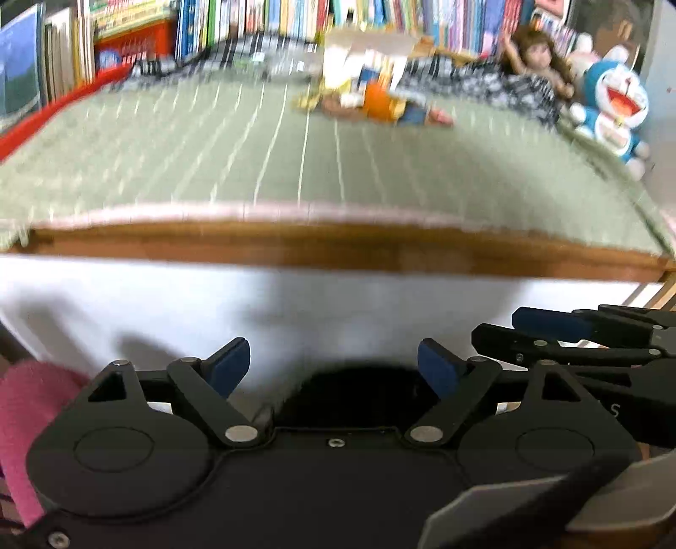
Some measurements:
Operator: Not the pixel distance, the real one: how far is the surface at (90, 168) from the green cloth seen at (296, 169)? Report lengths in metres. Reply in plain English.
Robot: roughly 0.211 m
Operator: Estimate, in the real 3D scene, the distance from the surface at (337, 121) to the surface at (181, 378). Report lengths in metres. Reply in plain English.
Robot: I'd say 0.316 m.
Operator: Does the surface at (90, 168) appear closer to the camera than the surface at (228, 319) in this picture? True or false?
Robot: true
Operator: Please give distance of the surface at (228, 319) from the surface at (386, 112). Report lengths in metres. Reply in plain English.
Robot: Estimated: 0.301 m.
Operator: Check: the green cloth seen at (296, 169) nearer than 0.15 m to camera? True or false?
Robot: false
